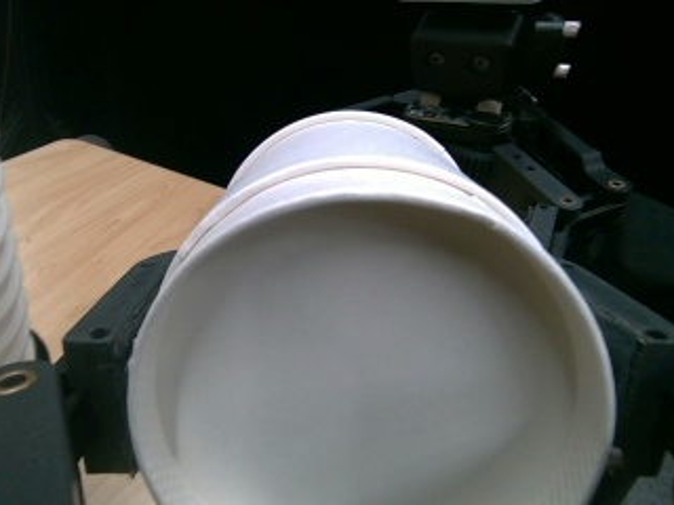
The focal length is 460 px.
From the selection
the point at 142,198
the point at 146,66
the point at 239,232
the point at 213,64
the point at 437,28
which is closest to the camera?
the point at 239,232

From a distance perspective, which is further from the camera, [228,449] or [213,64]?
[213,64]

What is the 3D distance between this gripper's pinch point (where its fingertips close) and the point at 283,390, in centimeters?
4.8

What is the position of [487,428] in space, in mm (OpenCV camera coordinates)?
(23, 27, 72)

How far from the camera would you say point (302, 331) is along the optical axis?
67 mm

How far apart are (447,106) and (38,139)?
5.021 feet

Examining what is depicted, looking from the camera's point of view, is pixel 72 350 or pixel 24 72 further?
pixel 24 72

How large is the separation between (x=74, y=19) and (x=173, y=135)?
1.383 ft

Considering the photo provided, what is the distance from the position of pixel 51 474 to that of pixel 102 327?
1.02 inches

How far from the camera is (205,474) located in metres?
0.073

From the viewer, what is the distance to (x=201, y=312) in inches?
2.60

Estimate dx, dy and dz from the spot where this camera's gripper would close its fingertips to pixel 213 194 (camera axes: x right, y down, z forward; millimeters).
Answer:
(-155, -80, 449)

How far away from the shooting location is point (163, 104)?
1.199 m

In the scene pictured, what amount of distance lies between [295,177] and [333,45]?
971 millimetres

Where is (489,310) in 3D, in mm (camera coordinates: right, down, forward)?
(22, 8, 69)

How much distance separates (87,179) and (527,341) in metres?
0.566

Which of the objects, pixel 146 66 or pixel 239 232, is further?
pixel 146 66

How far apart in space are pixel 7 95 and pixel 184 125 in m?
0.546

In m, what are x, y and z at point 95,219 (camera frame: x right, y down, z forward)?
(-0.255, -0.035, 0.464)

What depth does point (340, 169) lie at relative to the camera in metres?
0.070

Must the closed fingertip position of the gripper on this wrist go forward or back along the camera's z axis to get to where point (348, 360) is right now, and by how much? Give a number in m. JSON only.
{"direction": "back", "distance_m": 0.046}

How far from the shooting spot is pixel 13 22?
1.146 m

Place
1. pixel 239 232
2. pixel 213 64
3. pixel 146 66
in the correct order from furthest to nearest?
pixel 146 66, pixel 213 64, pixel 239 232

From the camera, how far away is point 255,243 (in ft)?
0.213

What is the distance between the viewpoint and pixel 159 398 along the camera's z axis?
0.225ft

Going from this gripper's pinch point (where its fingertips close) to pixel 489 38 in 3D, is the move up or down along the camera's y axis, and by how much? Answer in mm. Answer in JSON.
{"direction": "up", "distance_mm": 87}

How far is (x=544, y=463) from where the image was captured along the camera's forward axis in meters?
0.073
